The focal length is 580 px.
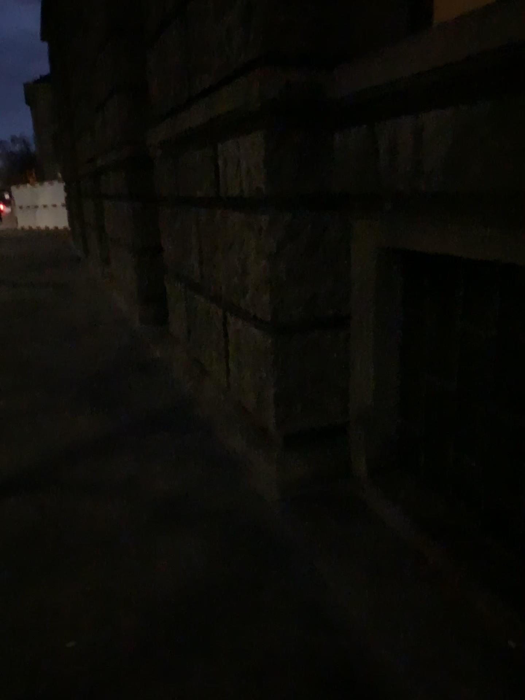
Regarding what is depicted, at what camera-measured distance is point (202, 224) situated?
328 cm

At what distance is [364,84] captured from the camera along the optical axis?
197cm

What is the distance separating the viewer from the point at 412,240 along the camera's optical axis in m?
2.05

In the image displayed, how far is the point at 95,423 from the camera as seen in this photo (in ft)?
11.5

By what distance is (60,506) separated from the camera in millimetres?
2625

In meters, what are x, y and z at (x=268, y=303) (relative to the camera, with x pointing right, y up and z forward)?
(0.03, 0.16, 2.38)

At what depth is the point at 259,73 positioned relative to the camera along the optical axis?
90.0 inches

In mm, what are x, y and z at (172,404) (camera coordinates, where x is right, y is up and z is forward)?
(-574, -402, 3764)

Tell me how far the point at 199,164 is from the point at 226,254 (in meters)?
0.66

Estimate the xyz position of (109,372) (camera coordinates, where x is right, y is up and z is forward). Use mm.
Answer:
(-1163, -226, 4469)

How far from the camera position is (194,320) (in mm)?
3758

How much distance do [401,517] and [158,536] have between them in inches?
38.3

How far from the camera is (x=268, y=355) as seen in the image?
2.45 m

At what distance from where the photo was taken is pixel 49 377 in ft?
14.5

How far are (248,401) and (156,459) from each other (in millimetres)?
579
